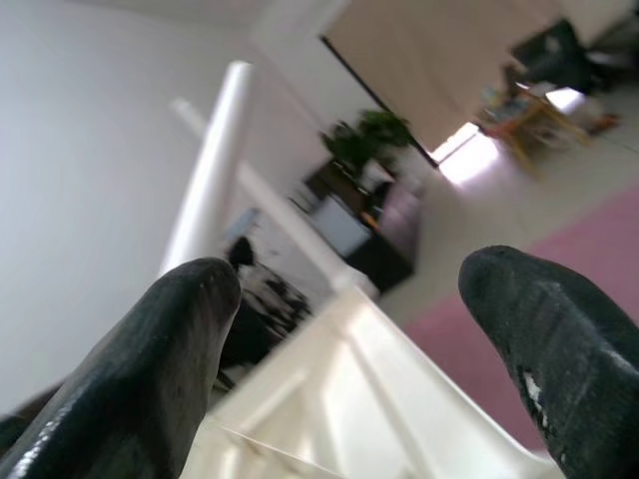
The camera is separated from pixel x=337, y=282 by 61.6 cm.
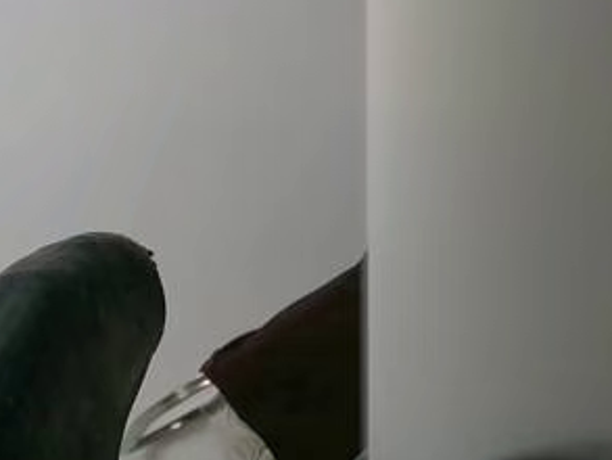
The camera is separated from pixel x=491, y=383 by 7.0 cm.
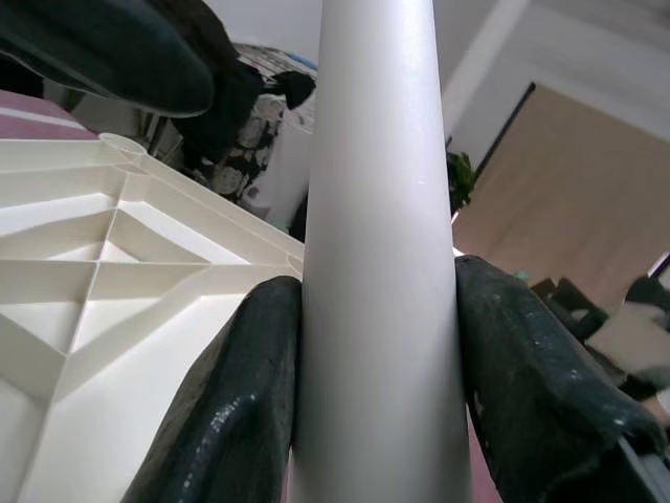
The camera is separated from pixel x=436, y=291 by 7.9 cm.
